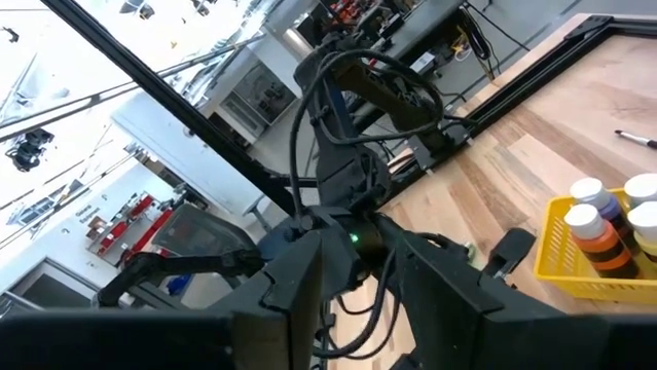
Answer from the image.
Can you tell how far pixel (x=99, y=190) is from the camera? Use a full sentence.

Pixel (x=99, y=190) is at a depth of 4.94 meters.

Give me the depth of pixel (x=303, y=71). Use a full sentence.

Pixel (x=303, y=71) lies at roughly 0.44 meters from the camera.

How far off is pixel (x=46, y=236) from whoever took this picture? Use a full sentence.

Along the camera's viewing axis, pixel (x=46, y=236) is 4.84 meters out.

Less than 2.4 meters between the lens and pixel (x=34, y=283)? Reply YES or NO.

NO

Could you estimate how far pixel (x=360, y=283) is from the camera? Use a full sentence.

The depth of pixel (x=360, y=283) is 0.27 meters.

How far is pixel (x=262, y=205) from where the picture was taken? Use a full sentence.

By my estimate, pixel (x=262, y=205) is 2.30 meters from the camera.

